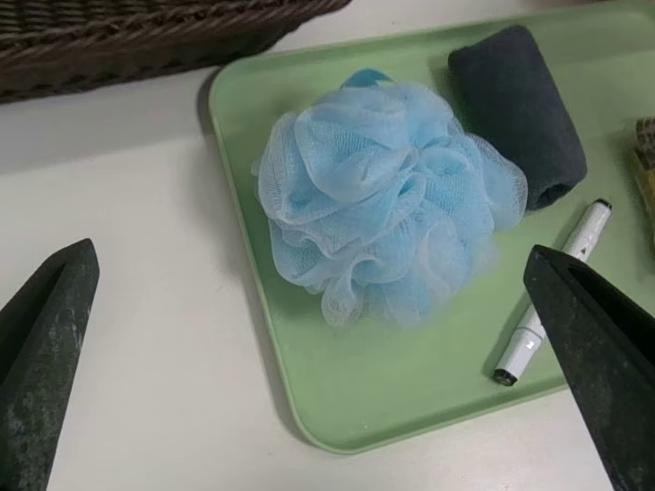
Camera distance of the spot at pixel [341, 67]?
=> 42.8 centimeters
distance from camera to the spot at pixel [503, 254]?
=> 41.3 centimeters
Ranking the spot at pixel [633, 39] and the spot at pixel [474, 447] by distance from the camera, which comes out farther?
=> the spot at pixel [633, 39]
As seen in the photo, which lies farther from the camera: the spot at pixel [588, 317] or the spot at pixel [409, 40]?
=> the spot at pixel [409, 40]
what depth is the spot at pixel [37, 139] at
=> 36.4 centimeters
